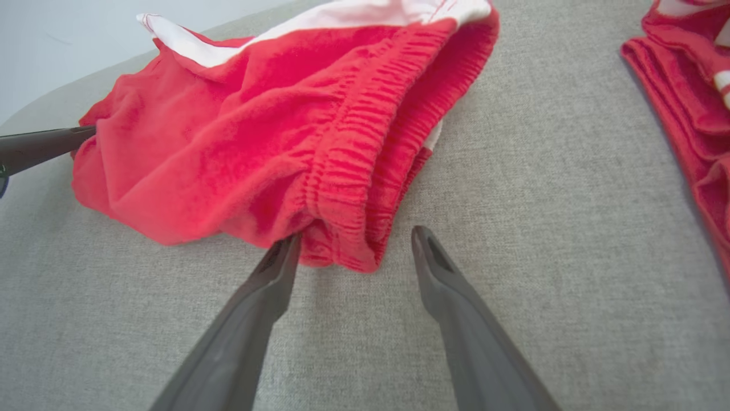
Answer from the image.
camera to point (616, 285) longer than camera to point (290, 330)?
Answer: No.
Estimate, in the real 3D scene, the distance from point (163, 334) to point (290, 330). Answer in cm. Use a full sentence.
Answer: The distance from point (163, 334) to point (290, 330) is 7.0 cm.
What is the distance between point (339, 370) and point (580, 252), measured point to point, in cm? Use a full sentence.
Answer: distance from point (339, 370) to point (580, 252) is roughly 10.3 cm
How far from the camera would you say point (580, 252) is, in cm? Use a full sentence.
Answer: The distance between the lens and point (580, 252) is 10.3 cm.
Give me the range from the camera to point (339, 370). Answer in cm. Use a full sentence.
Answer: The z-distance from the camera to point (339, 370) is 11.0 cm.
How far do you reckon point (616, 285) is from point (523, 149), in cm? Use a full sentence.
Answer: The distance separating point (616, 285) and point (523, 149) is roughly 6.3 cm.
